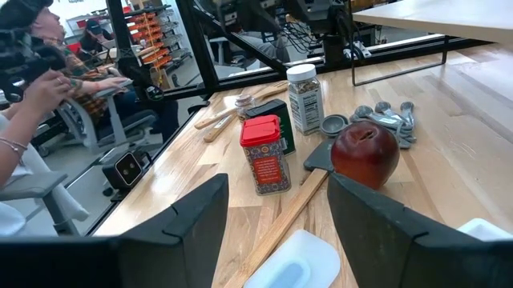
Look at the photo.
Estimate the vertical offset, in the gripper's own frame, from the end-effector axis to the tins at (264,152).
Go 6 centimetres down.
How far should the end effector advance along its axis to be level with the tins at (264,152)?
18 centimetres ahead.
